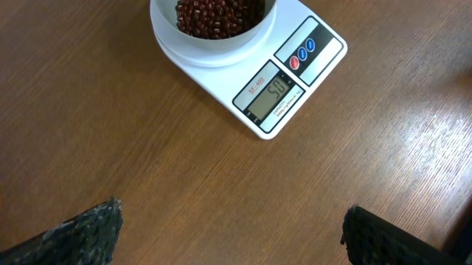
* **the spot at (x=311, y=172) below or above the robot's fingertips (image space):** above
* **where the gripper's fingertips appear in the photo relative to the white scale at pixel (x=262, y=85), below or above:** below
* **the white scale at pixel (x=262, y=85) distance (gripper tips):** 20.1 cm
